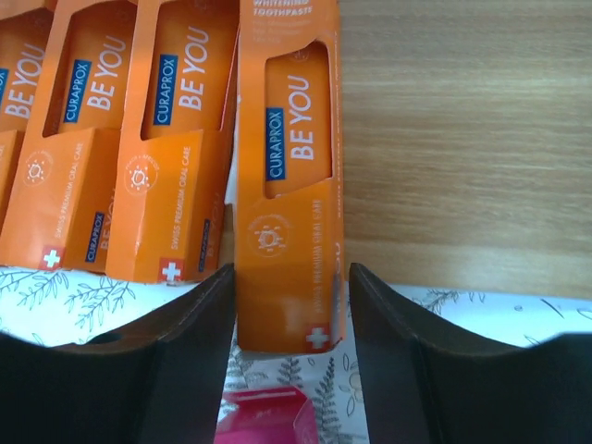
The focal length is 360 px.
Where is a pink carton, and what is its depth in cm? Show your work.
Position in the image: (276, 415)
Edges: (228, 415), (314, 415)
Size in pixels = 314 − 228 = 86 px
Physical size ≈ 3.8 cm
Depth = focal length × physical size ÷ size in pixels = 360 × 3.8 ÷ 86 = 15.9 cm
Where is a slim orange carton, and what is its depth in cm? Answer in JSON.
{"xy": [25, 20], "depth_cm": 17.6}
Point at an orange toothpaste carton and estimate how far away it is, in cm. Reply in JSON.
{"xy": [60, 207], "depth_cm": 14.9}
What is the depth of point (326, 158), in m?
0.135
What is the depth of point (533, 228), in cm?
15.1
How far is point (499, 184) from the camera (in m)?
0.155
